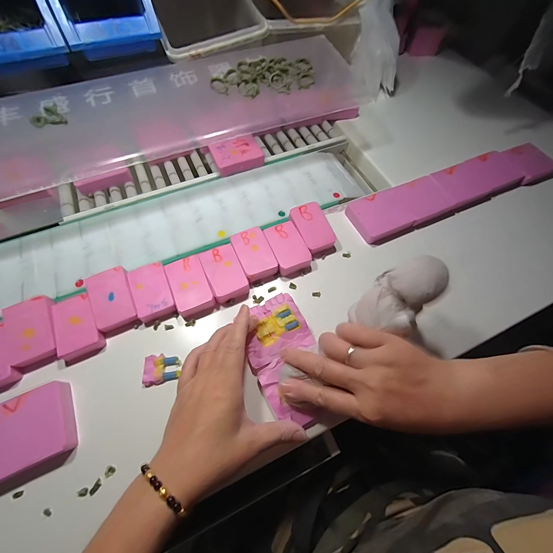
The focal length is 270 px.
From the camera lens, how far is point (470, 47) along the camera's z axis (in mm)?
816

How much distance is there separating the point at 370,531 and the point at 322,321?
0.20 m

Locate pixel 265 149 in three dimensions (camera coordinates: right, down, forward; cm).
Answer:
(-2.0, -22.7, 48.1)

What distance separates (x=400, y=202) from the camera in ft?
1.35

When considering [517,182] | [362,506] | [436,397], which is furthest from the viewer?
[517,182]

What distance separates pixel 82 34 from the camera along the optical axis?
1.188 feet

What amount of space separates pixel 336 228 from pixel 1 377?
0.44 m

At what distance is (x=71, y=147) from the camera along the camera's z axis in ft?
1.30

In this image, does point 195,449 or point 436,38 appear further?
point 436,38

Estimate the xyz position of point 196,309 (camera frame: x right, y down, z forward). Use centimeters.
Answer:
(-9.5, 3.9, 32.2)

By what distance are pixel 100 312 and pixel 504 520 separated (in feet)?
1.32

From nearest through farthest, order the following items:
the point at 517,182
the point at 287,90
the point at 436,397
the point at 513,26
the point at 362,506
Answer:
the point at 436,397, the point at 362,506, the point at 287,90, the point at 517,182, the point at 513,26

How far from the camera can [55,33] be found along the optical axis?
0.35m

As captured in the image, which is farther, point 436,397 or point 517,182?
point 517,182

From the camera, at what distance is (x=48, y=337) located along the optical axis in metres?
0.30

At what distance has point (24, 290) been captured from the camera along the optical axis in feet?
1.10

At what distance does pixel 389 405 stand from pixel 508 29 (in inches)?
38.58

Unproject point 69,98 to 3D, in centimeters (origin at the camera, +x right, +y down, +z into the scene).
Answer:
(-28.0, -24.1, 36.4)

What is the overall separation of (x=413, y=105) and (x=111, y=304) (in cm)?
73.3

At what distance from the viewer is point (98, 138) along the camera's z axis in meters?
0.41

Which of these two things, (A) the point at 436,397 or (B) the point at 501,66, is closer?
(A) the point at 436,397

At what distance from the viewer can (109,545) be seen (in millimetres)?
177

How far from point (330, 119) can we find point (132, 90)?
348 mm
